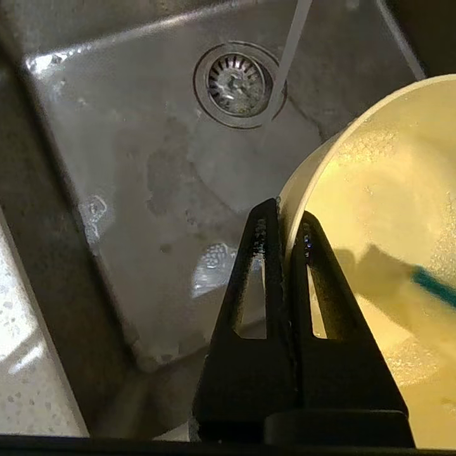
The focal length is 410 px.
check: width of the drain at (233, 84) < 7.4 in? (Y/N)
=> Y
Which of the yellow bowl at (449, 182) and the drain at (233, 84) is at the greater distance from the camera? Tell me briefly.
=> That would be the drain.
